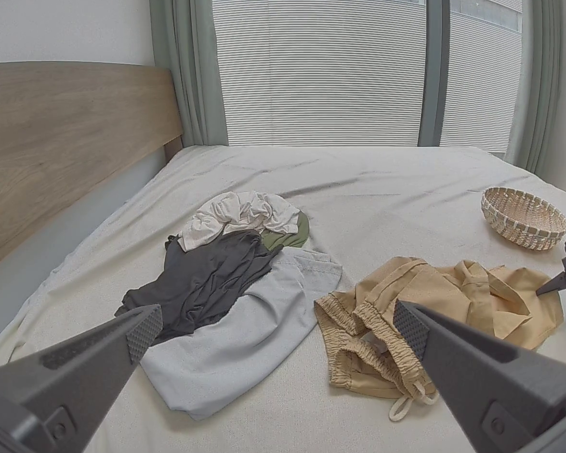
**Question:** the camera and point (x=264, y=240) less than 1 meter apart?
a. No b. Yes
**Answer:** b.

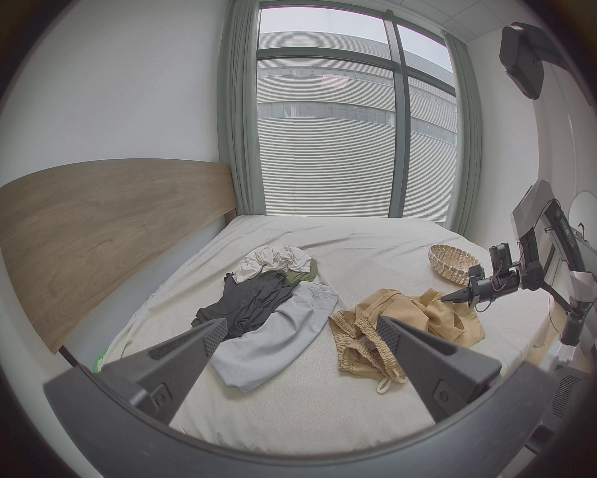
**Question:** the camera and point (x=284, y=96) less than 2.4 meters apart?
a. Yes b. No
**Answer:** a.

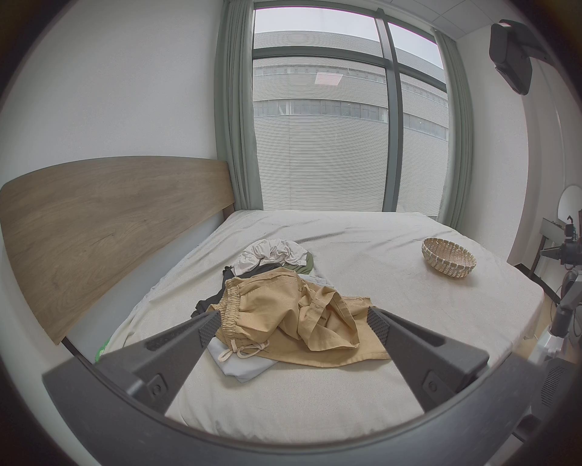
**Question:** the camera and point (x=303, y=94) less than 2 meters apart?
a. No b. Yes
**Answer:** b.

